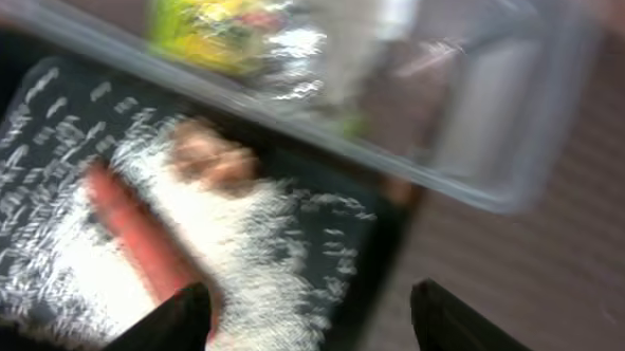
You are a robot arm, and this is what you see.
Could you estimate how far the spot at [369, 90] is from the camera?
Options: 13 cm | 48 cm | 26 cm | 91 cm
26 cm
How far into the scene is the yellow-green wrapper at [214, 24], counting from the camera?
Options: 14 cm | 22 cm
22 cm
Determine whether the spot at [592, 266] is located at a distance greater than 40 cm from the camera.
Options: No | Yes
No
What's the camera depth reading for the spot at [56, 29]?
Options: 40 cm | 22 cm
22 cm
Could you estimate how far the spot at [179, 133] is from the camera?
Options: 21 cm | 35 cm
21 cm
is the camera less than 50 cm away from the spot at [1, 301]
Options: No | Yes
Yes
